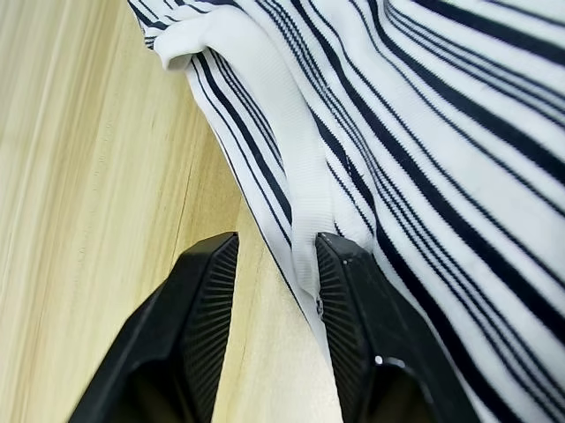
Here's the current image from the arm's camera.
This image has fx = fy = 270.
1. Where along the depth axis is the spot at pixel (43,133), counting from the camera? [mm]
255 millimeters
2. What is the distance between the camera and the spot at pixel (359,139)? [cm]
9.5 centimeters
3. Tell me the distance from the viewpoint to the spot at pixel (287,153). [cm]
10.7 centimeters
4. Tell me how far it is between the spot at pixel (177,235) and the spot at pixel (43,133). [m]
0.218 meters
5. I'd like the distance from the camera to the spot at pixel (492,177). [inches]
2.8 inches
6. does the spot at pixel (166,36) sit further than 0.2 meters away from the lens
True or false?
false
